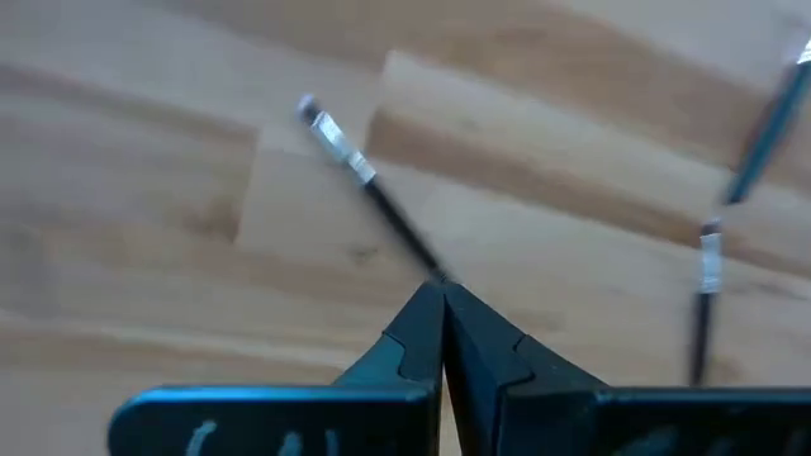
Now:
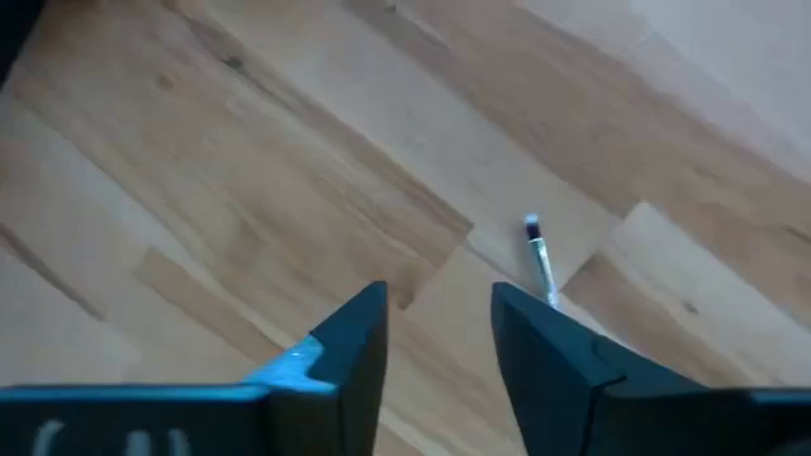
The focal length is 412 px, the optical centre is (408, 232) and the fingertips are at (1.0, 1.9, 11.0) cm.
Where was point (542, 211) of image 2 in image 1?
[310, 90]
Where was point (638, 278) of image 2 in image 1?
[419, 116]
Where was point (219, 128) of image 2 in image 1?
out of view
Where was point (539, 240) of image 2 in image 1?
[321, 115]
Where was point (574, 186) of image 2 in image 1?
[328, 57]
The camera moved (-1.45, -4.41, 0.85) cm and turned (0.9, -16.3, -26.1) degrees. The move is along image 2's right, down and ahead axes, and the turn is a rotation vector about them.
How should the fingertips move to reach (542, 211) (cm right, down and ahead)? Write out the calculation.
Same point in image 1: (310, 90)
Lens distortion: small
Without the rotation = (310, 90) rotated by (-0.9, 16.3, 26.1) degrees = (495, 96)
Disparity in y = 96 - 211 = -115 px
Pixels from centre = 96 - 232 = -136 px
Depth = (focal length · move down - pixels from centre · move ahead) / disparity = (412 · (-4.41) - (-136) · 0.85) / (-115) = (-1816.92 - (-115.6)) / (-115) = -1701.32 / (-115) = 14.8 cm
Right of the camera = (x - centre x) · depth / focal length = (542 - 408) · 14.8 / 412 = 4.8 cm
Down from the camera = (y - centre y) · depth / focal length = (211 - 232) · 14.8 / 412 = -0.8 cm
From the fingertips = (right, down, depth) - fingertips = (4.8, -0.8, 14.8) - (1.0, 1.9, 11.0) = (3.8, -2.7, 3.8) cm
Between the fingers? no
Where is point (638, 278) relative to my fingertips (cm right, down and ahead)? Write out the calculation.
Same point in image 1: (419, 116)
Lens distortion: small
Without the rotation = (419, 116) rotated by (-0.9, 16.3, 26.1) degrees = (589, 160)
Disparity in y = 160 - 278 = -118 px
Pixels from centre = 160 - 232 = -72 px
Depth = (focal length · move down - pixels from centre · move ahead) / disparity = (412 · (-4.41) - (-72) · 0.85) / (-118) = (-1816.92 - (-61.2)) / (-118) = -1755.72 / (-118) = 14.9 cm
Right of the camera = (x - centre x) · depth / focal length = (638 - 408) · 14.9 / 412 = 8.3 cm
Down from the camera = (y - centre y) · depth / focal length = (278 - 232) · 14.9 / 412 = 1.7 cm
From the fingertips = (right, down, depth) - fingertips = (8.3, 1.7, 14.9) - (1.0, 1.9, 11.0) = (7.3, -0.2, 3.9) cm
Between the fingers? no
